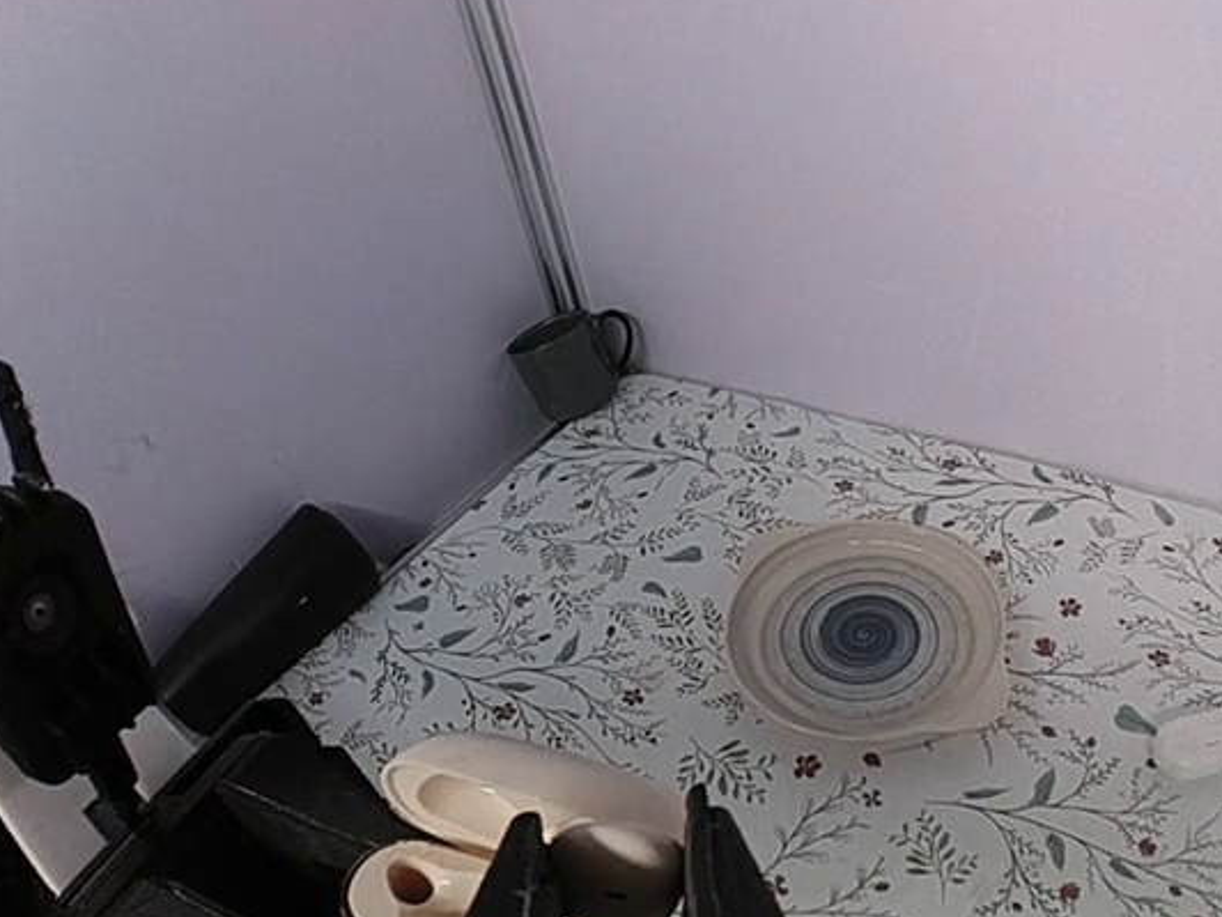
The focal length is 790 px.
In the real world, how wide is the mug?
Approx. 12.7 cm
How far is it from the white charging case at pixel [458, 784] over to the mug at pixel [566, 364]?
Approx. 67.9 cm
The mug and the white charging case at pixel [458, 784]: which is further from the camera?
The mug
